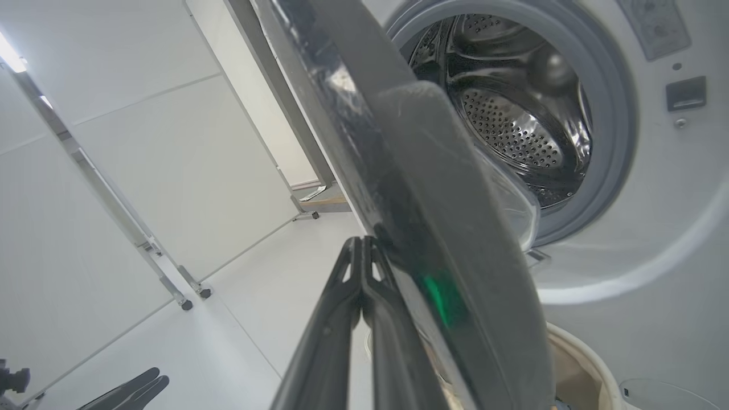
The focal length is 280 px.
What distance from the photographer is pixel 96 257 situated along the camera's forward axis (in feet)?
4.966

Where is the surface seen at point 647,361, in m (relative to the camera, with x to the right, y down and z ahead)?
(0.334, 0.183, 0.306)

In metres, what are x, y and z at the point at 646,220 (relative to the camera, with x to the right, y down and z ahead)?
(0.271, 0.014, 0.254)

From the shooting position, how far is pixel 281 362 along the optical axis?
88.8cm

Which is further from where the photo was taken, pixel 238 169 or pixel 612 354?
pixel 238 169

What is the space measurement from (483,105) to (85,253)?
6.766 feet

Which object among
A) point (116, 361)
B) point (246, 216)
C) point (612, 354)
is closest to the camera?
point (612, 354)

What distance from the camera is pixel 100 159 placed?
1.465 metres

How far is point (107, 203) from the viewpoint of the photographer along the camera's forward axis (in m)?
1.535

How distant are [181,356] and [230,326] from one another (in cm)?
22.0

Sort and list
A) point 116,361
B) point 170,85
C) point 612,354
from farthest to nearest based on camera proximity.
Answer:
point 170,85, point 116,361, point 612,354

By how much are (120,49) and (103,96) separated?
283 mm

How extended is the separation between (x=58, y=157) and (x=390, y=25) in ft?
6.251

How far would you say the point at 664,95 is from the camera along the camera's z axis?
0.202m

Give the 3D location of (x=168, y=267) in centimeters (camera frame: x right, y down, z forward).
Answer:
(-120.9, 39.7, 173.7)

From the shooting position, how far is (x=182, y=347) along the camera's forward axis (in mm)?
1244

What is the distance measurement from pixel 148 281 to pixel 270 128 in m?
1.245

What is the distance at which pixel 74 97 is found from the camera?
137.2cm

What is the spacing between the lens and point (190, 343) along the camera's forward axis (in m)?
1.243

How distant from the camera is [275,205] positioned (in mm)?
2088

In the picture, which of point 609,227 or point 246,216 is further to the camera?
point 246,216

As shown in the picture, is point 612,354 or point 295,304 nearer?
point 612,354

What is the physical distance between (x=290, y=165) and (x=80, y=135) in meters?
1.233
